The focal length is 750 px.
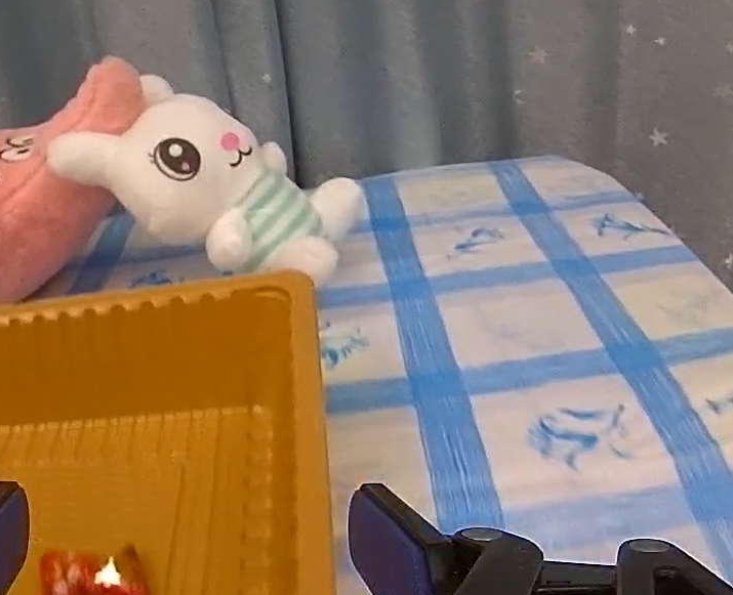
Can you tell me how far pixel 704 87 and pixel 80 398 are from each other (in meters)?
0.662

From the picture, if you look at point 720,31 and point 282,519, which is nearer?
point 282,519

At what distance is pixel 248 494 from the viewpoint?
0.340 metres

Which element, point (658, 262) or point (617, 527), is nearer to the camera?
point (617, 527)

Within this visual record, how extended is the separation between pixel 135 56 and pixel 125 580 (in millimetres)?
472

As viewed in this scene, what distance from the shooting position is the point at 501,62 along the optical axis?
2.379 ft

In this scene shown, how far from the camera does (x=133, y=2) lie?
59.1 centimetres

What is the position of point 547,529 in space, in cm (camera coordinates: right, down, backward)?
(8.1, 9.7, -31.4)

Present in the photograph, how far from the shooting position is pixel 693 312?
444 millimetres

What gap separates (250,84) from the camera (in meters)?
0.672

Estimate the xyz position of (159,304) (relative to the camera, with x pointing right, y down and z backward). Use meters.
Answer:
(-0.101, 0.003, -0.368)

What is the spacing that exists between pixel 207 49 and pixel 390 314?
0.312 meters

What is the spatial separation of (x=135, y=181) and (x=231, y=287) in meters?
0.110

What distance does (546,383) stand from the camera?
1.318 feet

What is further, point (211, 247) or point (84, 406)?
point (211, 247)

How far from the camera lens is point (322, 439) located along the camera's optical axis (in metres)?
0.278

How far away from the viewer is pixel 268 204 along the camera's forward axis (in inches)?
18.47
